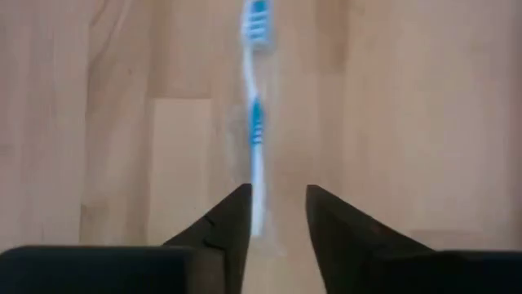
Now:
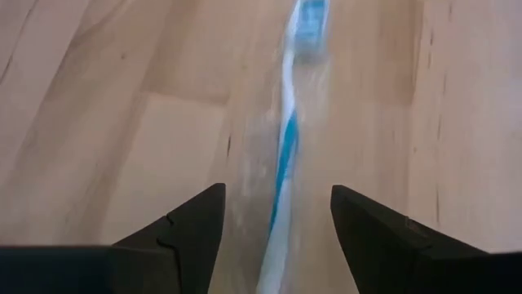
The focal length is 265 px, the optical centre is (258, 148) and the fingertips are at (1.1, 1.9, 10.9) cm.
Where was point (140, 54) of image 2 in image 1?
[140, 68]
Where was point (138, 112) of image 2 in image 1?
[151, 114]
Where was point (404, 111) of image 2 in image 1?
[340, 77]
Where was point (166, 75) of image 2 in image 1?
[163, 83]
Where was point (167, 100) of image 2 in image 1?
[168, 102]
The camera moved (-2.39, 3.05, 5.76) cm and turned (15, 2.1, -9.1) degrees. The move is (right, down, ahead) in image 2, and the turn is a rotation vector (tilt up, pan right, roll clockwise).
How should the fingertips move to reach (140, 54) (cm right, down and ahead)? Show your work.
In image 1: (140, 68)
Lens distortion: small
Corrected for the turn = (140, 68) rotated by (-15, -2.1, 9.1) degrees = (143, 121)
Shift in y = 121 − 54 = 67 px
Pixels from centre = 121 − 148 = -27 px
Depth = (focal length × move down − pixels from centre × move ahead) ÷ shift = (265 × 3.05 − (-27) × 5.76) ÷ 67 = (808.25 − (-155.52)) ÷ 67 = 963.77 ÷ 67 = 14.4 cm
Right of the camera = (x − centre x) × depth ÷ focal length = (140 − 258) × 14.4 ÷ 265 = -6.4 cm
Down from the camera = (y − centre y) × depth ÷ focal length = (54 − 148) × 14.4 ÷ 265 = -5.1 cm
Offset = (right, down, depth) − fingertips = (-6.4, -5.1, 14.4) − (1.1, 1.9, 10.9) = (-7.5, -7.0, 3.5) cm
Between the fingers? no
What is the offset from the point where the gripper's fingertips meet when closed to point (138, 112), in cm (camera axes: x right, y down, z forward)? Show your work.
In image 1: (151, 114)
Lens distortion: small
Corrected for the turn = (151, 114) rotated by (-15, -2.1, 9.1) degrees = (142, 166)
Shift in y = 166 − 112 = 54 px
Pixels from centre = 166 − 148 = 18 px
Depth = (focal length × move down − pixels from centre × move ahead) ÷ shift = (265 × 3.05 − 18 × 5.76) ÷ 54 = (808.25 − 103.68) ÷ 54 = 704.57 ÷ 54 = 13.0 cm
Right of the camera = (x − centre x) × depth ÷ focal length = (138 − 258) × 13.0 ÷ 265 = -5.9 cm
Down from the camera = (y − centre y) × depth ÷ focal length = (112 − 148) × 13.0 ÷ 265 = -1.8 cm
Offset = (right, down, depth) − fingertips = (-5.9, -1.8, 13.0) − (1.1, 1.9, 10.9) = (-7.0, -3.7, 2.1) cm
Between the fingers? no
